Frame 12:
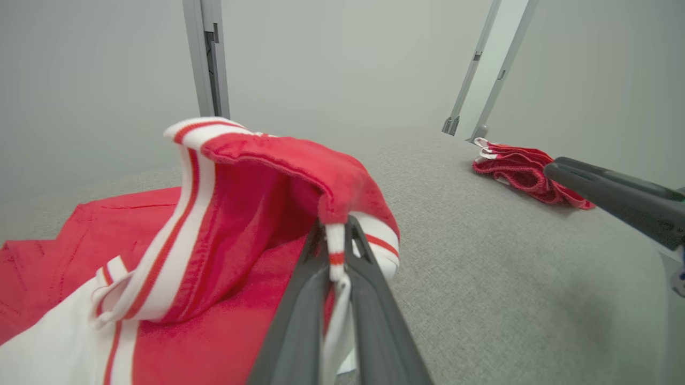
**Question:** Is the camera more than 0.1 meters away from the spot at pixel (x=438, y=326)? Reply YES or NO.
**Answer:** YES

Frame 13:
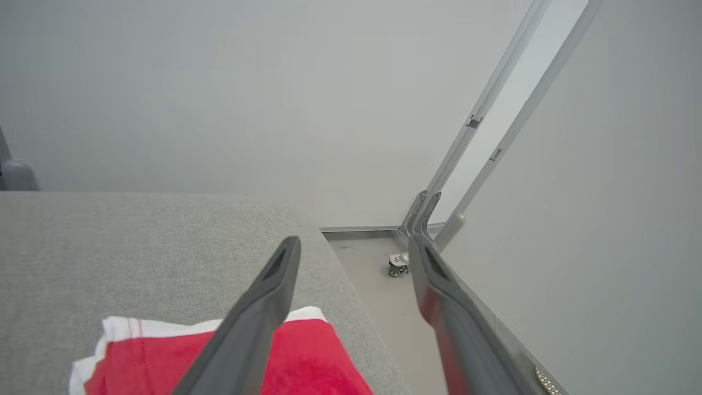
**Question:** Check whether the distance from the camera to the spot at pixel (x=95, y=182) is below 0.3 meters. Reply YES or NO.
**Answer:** NO

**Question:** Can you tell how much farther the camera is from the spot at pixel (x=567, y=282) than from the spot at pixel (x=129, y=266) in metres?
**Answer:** 0.365

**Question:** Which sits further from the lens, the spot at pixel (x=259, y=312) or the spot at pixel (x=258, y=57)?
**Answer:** spot at pixel (x=258, y=57)

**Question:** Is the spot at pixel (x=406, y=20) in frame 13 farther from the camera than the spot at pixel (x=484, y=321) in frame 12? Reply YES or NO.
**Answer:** YES

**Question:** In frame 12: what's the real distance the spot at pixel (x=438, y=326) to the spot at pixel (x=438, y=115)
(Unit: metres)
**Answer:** 1.052

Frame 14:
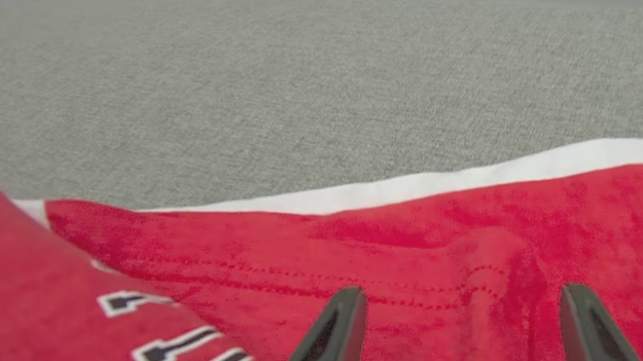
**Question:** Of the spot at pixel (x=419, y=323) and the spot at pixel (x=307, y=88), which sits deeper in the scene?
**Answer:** spot at pixel (x=307, y=88)

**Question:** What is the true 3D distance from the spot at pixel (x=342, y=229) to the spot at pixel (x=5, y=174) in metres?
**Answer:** 0.155

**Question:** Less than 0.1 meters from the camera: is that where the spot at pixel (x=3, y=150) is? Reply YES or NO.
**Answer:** NO

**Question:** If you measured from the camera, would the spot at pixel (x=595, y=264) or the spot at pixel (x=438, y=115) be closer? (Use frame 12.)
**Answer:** spot at pixel (x=595, y=264)

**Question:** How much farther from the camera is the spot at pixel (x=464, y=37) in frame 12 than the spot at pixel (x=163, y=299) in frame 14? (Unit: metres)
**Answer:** 0.795

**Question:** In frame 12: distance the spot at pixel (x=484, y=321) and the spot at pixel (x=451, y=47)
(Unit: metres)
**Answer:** 0.975

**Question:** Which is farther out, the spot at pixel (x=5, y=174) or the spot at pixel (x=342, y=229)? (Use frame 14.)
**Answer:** spot at pixel (x=5, y=174)

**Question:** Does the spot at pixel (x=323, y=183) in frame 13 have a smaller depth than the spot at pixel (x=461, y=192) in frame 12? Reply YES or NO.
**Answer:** NO

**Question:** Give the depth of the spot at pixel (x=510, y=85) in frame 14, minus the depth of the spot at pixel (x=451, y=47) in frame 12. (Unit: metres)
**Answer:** -0.729

